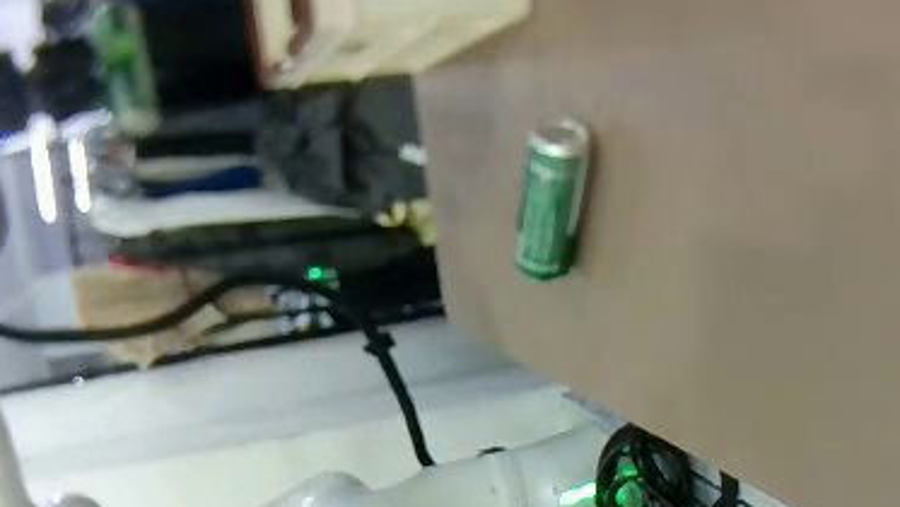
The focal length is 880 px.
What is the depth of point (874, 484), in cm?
42.9
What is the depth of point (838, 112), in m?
0.41
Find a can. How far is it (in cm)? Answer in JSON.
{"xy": [560, 148], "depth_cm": 66.6}
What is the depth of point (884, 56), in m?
0.37
